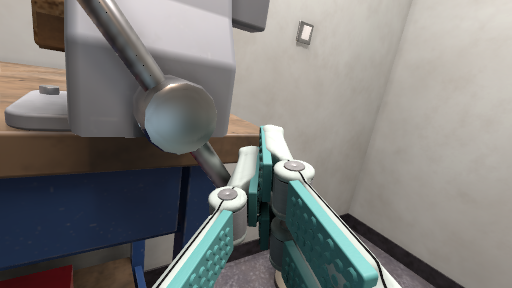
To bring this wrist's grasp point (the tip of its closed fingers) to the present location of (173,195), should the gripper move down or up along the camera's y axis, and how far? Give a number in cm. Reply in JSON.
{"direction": "down", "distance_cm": 5.3}

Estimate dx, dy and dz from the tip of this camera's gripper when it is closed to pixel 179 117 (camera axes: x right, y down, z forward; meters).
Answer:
(-0.031, -0.026, -0.038)

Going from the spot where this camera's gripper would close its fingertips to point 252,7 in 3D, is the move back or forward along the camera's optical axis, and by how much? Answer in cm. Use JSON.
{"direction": "forward", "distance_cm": 2.6}

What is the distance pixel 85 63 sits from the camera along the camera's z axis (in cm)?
9.5

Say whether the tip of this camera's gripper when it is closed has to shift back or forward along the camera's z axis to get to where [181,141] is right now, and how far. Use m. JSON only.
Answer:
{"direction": "back", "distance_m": 0.035}

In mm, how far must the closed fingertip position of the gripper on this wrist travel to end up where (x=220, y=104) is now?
43

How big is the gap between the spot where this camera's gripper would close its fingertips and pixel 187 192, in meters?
0.234

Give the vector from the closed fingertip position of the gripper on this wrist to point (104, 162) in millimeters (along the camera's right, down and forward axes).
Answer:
(-137, 1, 84)

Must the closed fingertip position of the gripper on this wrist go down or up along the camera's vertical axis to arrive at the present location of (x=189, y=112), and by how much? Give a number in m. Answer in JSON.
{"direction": "up", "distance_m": 0.028}

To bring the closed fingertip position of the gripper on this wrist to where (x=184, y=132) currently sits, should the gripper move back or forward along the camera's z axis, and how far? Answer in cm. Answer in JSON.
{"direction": "back", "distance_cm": 3.6}

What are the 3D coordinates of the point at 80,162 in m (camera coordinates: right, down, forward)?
(-0.149, 0.016, 0.203)

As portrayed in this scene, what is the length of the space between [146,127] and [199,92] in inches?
0.92

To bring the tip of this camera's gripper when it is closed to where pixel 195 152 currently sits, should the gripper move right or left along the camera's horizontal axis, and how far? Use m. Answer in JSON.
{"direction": "left", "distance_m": 0.029}

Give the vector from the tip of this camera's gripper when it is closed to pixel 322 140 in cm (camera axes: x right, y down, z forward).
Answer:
(38.5, -3.6, 126.8)

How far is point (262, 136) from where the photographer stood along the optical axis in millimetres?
119

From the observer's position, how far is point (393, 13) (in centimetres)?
138.5

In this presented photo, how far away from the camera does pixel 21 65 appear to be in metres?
0.589

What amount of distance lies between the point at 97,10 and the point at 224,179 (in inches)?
3.23

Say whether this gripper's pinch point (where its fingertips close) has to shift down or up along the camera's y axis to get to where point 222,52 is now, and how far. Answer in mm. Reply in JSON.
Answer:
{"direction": "up", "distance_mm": 64}
